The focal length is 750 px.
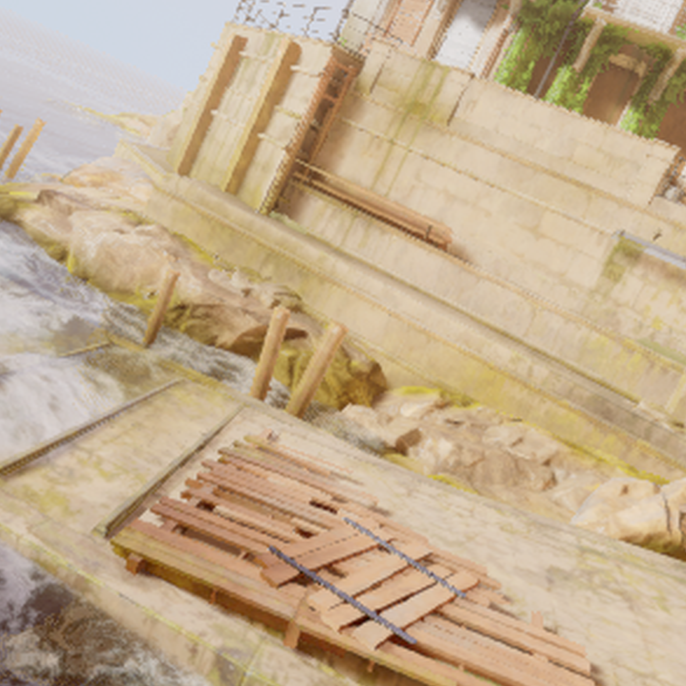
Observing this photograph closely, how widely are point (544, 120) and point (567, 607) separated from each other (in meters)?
12.1

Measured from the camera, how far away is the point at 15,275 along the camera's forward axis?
59.1 feet

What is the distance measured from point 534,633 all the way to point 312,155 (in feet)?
46.6

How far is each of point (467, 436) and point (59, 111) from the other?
2086 inches

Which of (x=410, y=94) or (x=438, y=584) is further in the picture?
(x=410, y=94)

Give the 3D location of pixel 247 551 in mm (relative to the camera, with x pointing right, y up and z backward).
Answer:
(-1188, -2405, -9324)

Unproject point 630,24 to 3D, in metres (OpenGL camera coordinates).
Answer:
(8.03, 9.03, -20.78)

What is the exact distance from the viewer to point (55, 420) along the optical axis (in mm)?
10915

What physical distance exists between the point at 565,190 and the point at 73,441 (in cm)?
1325

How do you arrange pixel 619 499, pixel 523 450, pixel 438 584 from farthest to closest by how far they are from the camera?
1. pixel 523 450
2. pixel 619 499
3. pixel 438 584

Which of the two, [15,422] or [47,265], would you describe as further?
[47,265]

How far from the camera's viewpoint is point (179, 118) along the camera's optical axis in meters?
54.5

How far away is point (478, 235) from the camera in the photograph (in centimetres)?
1935

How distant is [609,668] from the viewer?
9.79 metres

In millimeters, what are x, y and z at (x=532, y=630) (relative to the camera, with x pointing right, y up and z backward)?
(2134, -3228, -9531)

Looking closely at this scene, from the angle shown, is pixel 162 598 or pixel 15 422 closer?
pixel 162 598

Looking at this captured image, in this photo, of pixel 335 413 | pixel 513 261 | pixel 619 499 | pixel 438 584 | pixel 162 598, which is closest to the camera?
pixel 162 598

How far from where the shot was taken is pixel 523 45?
2273 cm

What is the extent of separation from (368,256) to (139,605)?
13441 mm

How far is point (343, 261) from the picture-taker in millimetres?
18817

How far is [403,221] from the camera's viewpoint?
19.9 metres

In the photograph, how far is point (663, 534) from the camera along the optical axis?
1399cm

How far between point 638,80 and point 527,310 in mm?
9248
